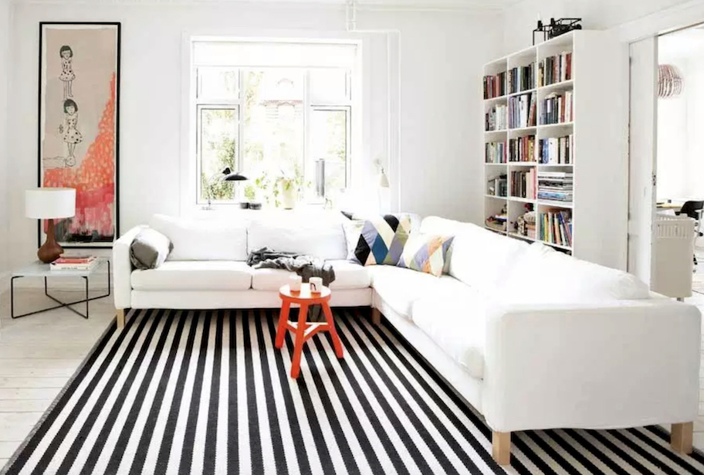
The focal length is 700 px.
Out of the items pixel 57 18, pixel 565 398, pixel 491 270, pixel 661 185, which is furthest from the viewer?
pixel 661 185

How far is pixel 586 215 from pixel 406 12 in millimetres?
2693

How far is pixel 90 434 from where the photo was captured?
118 inches

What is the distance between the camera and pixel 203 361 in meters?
4.16

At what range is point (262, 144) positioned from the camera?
661 centimetres

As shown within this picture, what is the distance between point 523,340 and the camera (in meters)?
2.70

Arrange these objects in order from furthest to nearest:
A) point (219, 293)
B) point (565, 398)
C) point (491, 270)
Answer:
point (219, 293)
point (491, 270)
point (565, 398)

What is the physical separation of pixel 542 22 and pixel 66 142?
4241mm

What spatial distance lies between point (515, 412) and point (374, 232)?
2928 mm

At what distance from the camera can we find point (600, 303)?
2.82 m

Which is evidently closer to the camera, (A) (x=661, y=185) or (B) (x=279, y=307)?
(B) (x=279, y=307)

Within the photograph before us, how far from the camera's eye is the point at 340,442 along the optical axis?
2912 mm

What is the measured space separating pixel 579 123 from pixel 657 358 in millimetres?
2472

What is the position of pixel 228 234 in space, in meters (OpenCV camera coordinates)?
(-1.00, -0.03, 5.70)

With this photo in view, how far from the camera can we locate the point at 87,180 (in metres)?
6.26

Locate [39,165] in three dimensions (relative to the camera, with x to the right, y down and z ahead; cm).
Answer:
(-278, -64, 623)

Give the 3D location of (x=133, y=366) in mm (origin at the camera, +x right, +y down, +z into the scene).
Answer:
(-1262, 743, 4031)

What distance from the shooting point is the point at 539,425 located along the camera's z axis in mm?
2736

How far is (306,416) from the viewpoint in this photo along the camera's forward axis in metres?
3.22

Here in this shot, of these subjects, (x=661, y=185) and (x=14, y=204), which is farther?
(x=661, y=185)

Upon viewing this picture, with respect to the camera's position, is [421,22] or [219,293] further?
[421,22]

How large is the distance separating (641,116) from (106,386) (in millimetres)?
3779

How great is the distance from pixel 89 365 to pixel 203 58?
3370mm
